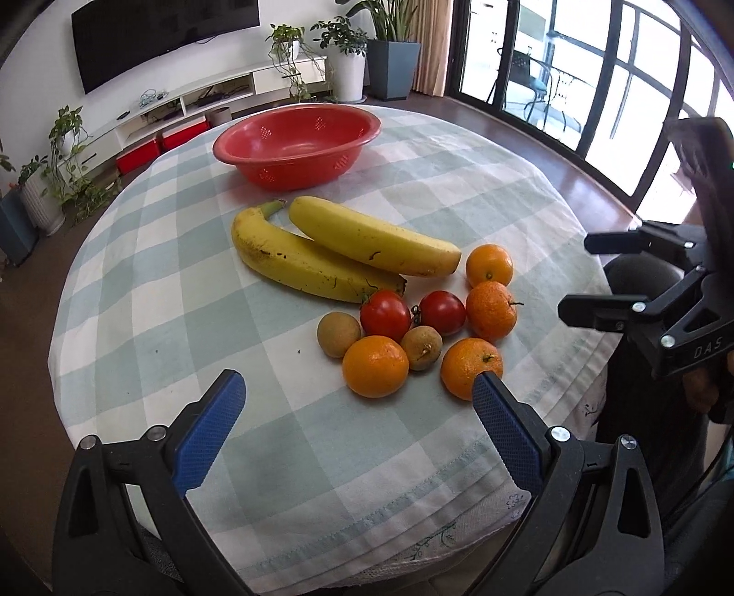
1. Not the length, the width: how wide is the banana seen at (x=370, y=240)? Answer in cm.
2.9cm.
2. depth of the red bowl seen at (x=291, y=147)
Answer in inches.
14.1in.
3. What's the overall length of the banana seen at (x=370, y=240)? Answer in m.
0.125m.
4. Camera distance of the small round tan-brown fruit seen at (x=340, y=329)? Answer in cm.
16.9cm.
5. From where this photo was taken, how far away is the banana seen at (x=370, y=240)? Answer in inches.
6.6in.
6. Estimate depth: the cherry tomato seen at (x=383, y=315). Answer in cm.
17.0cm.
